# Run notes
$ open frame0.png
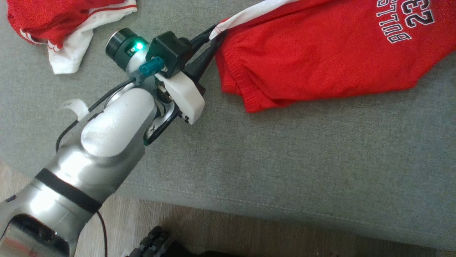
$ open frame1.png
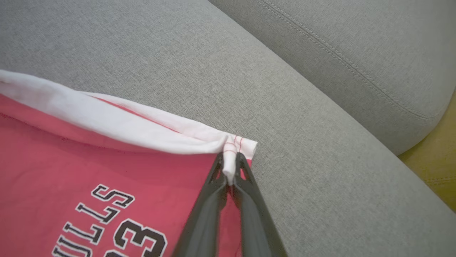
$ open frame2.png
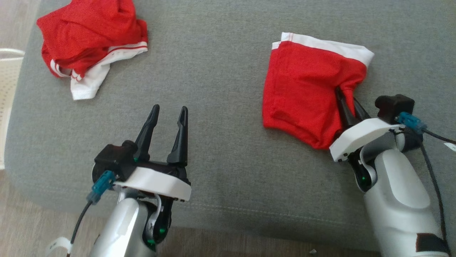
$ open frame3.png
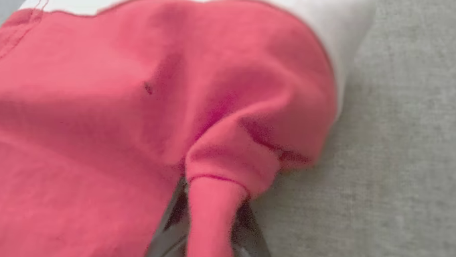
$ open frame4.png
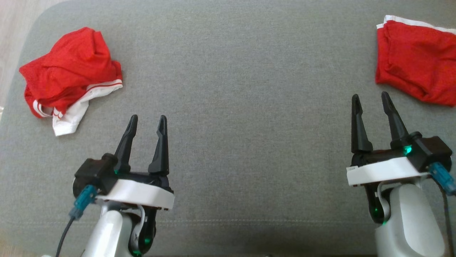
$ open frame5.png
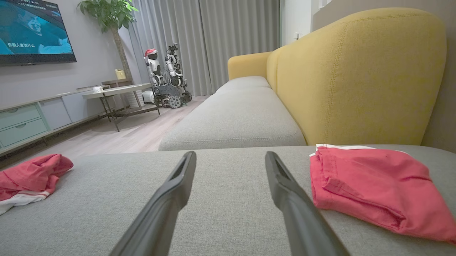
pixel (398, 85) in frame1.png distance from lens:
25.7 cm.
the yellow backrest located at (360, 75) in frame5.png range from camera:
44.2 cm.
